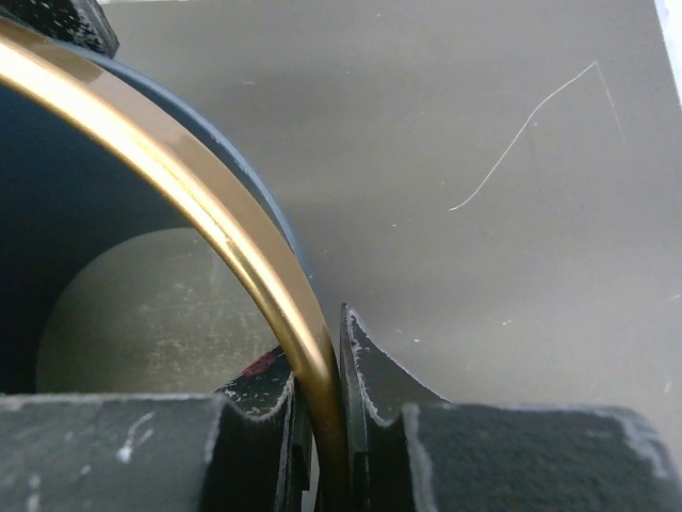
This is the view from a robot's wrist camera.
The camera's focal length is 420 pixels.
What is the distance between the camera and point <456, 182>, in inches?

15.6 inches

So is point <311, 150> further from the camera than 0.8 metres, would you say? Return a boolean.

false

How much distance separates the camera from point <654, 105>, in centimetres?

43.4 centimetres

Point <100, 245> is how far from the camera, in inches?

13.1 inches

